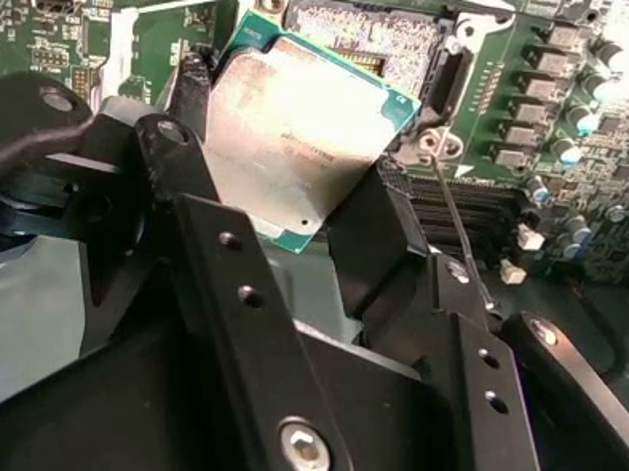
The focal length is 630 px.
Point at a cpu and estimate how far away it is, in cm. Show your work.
Pixel: (289, 125)
Edges: (208, 94), (360, 179)
Apparent size = sqrt((360 - 208)^2 + (179 - 94)^2) = 174 px
Physical size: about 4.1 cm
Distance from the camera = focal length * physical size / apparent size = 630 * 4.1 / 174 = 14.8 cm
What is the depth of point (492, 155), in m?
0.255
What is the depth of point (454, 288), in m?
0.113
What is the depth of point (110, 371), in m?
0.070
